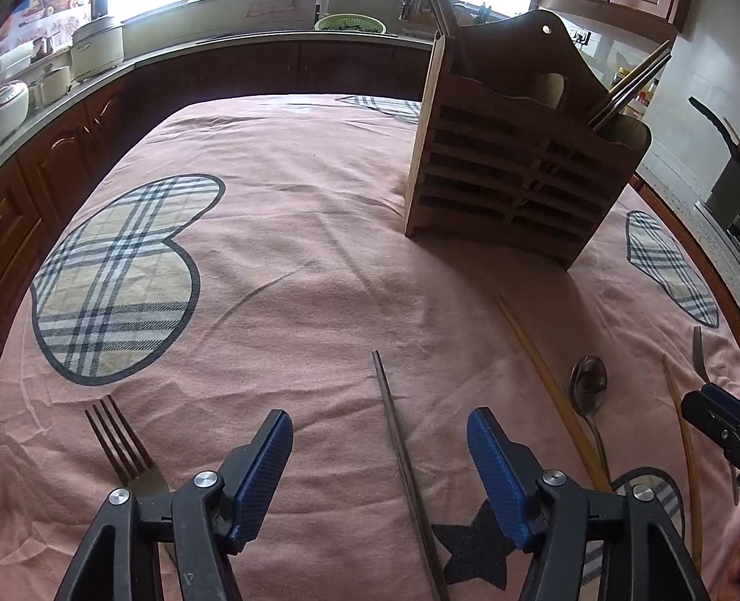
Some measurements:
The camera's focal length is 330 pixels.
The wooden utensil holder at column 514, row 169 is at a depth of 198 mm.
The scene depth at the light wooden chopstick at column 551, row 386 is 177 mm.
The straight-line distance between the surface at column 342, row 374 and the surface at column 137, row 233 is 207 mm.
The extra depth of the spoon at column 588, row 386 over the dark chopstick at column 403, row 471 is 30 mm.
Checking the surface at column 509, row 419 against the pink cloth at column 297, row 264, the farther from the camera turns out to be the pink cloth at column 297, row 264.
By my estimate, the surface at column 540, row 480 is 70 mm from the camera.
The scene depth at the surface at column 342, row 374 is 169 mm.
From where the picture was taken, the surface at column 288, row 544 is about 111 mm away.
